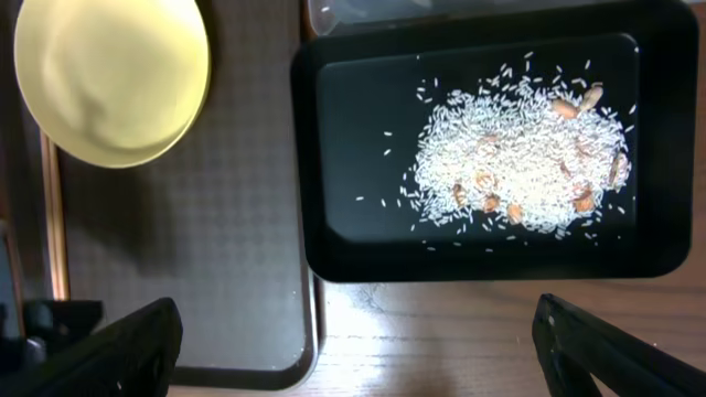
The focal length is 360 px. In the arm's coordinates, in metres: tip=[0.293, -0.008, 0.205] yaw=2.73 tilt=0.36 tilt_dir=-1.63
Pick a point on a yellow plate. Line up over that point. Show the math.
Yellow plate: at (114, 60)
Where the gripper would land: (384, 216)
Offset right in the picture: about -0.244 m
Offset up in the picture: about 0.138 m
Picture right, in the arm's axes = (cos(yaw), sin(yaw)) = (cos(2.73), sin(2.73)) = (-0.916, 0.400)
Picture up, in the arm's axes = (-sin(yaw), cos(yaw)) = (-0.400, -0.916)
Move = offset right * picture right + offset up * picture up = -0.244 * (-0.916, 0.400) + 0.138 * (-0.400, -0.916) = (0.168, -0.224) m
Goal = tip + move = (0.293, -0.008) + (0.168, -0.224) = (0.461, -0.232) m
Distance to move = sqrt(0.168^2 + (-0.224)^2) = 0.280 m
Lined up before moving (within 0.02 m)? 0.280 >= 0.02, so no
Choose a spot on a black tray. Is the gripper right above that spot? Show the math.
Black tray: at (359, 73)
Where the gripper would land: (384, 216)
Offset right in the picture: about -0.022 m
Offset up in the picture: about 0.119 m
Picture right, in the arm's axes = (cos(yaw), sin(yaw)) = (cos(2.73), sin(2.73)) = (-0.916, 0.400)
Picture up, in the arm's axes = (-sin(yaw), cos(yaw)) = (-0.400, -0.916)
Move = offset right * picture right + offset up * picture up = -0.022 * (-0.916, 0.400) + 0.119 * (-0.400, -0.916) = (-0.027, -0.118) m
Goal = tip + move = (0.293, -0.008) + (-0.027, -0.118) = (0.266, -0.126) m
Distance to move = sqrt((-0.027)^2 + (-0.118)^2) = 0.121 m
Lined up (within 0.02 m)? 0.121 >= 0.02, so no
